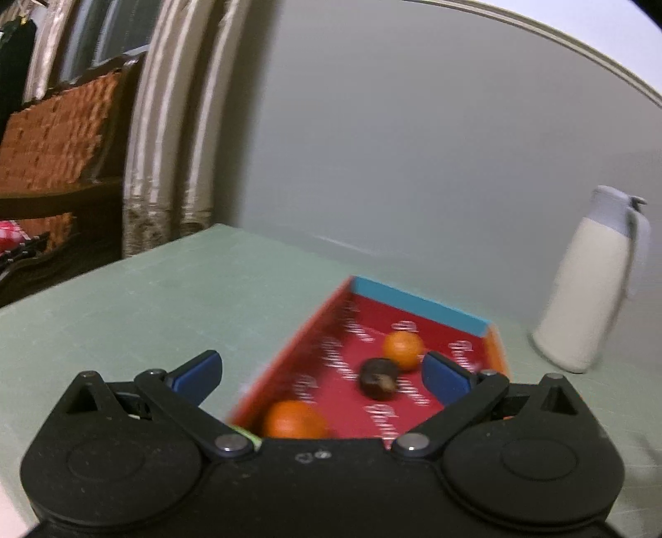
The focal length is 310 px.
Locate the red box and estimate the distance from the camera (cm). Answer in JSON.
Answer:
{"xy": [372, 397], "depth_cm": 24.5}

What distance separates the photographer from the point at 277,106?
1.755ft

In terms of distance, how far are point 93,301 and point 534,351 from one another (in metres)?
0.585

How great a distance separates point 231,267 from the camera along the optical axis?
0.424 meters

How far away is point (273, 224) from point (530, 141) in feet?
1.694

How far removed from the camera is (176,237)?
570mm

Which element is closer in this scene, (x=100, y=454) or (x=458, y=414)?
(x=100, y=454)

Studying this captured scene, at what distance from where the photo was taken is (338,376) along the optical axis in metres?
0.264

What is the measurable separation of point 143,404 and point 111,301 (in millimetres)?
271

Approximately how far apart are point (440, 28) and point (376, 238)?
0.422m

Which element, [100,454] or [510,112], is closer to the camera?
[100,454]

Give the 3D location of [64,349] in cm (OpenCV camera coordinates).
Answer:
(-23.4, 6.2, 19.8)

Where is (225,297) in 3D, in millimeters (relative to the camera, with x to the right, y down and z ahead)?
(-118, 20, 350)

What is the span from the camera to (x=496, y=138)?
0.419 m

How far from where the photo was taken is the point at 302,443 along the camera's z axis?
0.199ft

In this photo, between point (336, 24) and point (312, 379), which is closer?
point (312, 379)

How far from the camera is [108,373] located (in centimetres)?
19.7

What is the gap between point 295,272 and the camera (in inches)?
17.87
